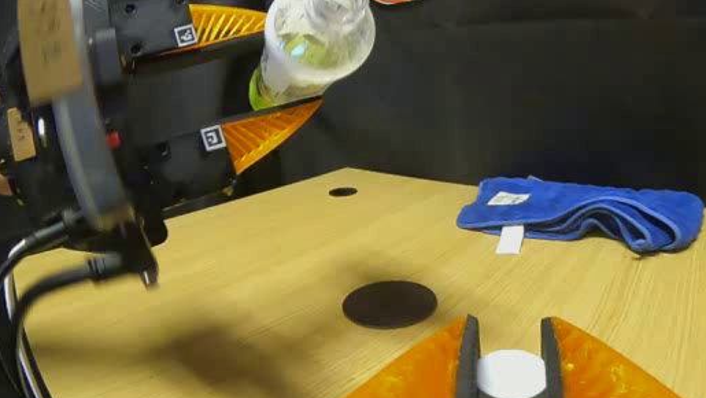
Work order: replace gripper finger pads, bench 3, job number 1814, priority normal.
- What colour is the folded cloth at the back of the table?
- The folded cloth is blue.
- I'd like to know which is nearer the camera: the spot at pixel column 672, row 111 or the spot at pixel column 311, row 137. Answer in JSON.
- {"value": "spot at pixel column 672, row 111"}
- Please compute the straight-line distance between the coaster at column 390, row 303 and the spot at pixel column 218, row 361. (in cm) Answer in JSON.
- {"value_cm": 18.5}
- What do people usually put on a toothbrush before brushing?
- Toothpaste
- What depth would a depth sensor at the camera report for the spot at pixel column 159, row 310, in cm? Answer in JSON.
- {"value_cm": 45.8}
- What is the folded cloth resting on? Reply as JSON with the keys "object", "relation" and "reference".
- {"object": "folded cloth", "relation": "on", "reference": "wooden table"}
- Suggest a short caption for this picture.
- Robot gripper holding a clear bottle over a table
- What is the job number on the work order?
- 1814
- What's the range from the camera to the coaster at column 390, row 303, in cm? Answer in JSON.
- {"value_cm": 42.9}
